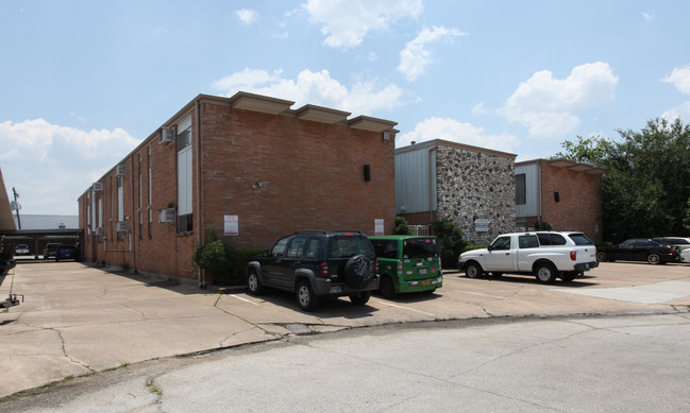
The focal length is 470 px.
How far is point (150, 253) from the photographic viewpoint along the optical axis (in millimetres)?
21016

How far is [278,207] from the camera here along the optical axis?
54.9 feet

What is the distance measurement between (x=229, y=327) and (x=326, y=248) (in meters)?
2.71

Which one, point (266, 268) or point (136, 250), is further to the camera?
point (136, 250)

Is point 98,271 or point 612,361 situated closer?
point 612,361

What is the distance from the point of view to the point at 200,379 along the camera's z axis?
19.8ft

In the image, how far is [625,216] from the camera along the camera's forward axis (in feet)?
108

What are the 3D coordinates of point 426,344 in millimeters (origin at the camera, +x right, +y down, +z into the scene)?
(1384, 2337, 7934)

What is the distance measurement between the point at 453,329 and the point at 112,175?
2670 cm

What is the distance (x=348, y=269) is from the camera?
1055 centimetres

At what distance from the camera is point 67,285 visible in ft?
59.8

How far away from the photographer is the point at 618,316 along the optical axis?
1106 cm

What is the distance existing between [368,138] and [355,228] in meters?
3.88

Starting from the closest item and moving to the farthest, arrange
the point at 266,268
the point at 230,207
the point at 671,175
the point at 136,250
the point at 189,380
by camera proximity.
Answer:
the point at 189,380
the point at 266,268
the point at 230,207
the point at 136,250
the point at 671,175

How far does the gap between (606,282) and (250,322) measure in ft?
43.2

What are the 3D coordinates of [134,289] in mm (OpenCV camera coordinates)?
(-7221, 2845, 16094)

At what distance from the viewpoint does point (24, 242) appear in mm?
70500

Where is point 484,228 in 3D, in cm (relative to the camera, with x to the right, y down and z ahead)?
(718, 115, 2420)

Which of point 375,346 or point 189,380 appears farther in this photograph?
point 375,346

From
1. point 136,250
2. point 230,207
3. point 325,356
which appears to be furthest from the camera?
point 136,250

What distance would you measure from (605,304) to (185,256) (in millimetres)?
13306

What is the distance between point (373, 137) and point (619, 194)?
23148 mm

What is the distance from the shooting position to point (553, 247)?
15945 mm
